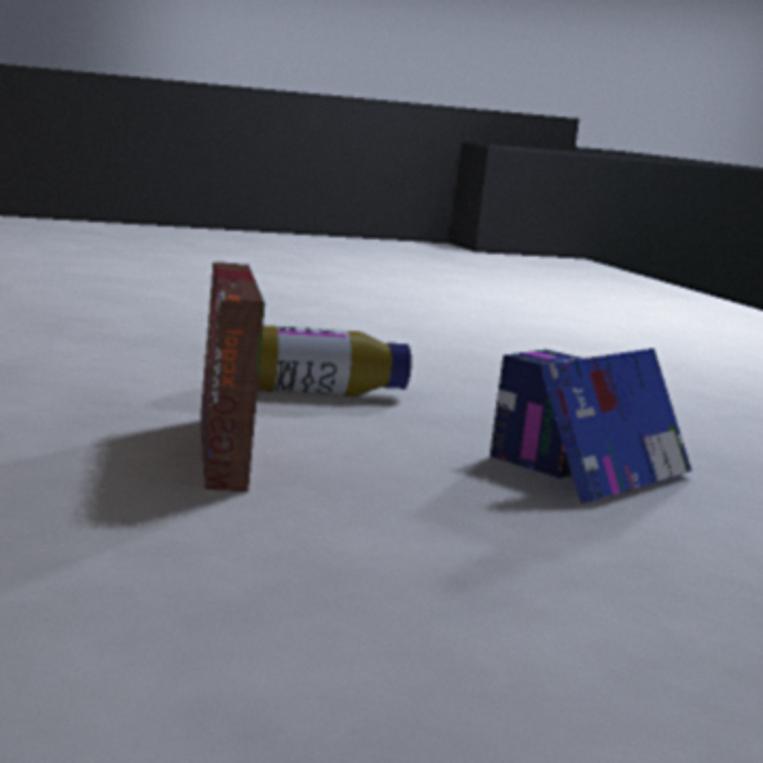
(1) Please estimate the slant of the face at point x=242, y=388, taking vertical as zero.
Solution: 0 deg
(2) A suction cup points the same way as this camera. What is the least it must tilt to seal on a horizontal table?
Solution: 78 deg
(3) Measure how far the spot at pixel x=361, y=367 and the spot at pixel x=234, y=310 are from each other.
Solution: 228 mm
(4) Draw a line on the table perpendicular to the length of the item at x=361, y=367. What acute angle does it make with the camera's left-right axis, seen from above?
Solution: 76 deg
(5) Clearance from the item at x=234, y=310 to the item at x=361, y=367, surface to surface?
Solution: 65 mm
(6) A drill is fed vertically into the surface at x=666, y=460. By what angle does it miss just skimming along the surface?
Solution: 28 deg
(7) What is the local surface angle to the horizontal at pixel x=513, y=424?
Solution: 90 deg
